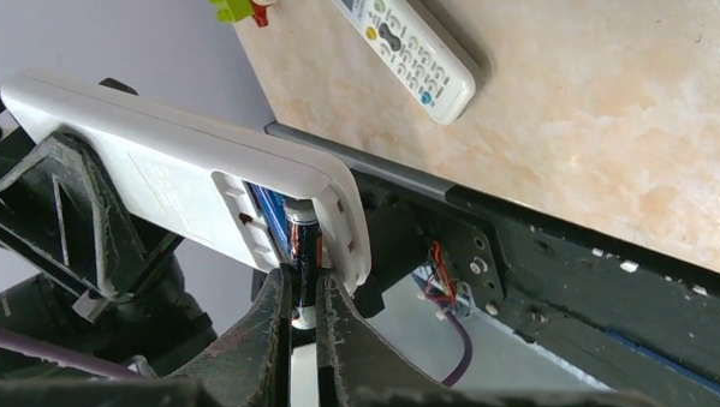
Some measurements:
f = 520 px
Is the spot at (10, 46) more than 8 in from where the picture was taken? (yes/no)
yes
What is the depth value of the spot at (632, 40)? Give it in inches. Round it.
~8 in
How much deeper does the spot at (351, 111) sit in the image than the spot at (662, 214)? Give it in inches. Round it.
~8 in
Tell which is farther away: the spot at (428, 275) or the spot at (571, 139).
the spot at (428, 275)
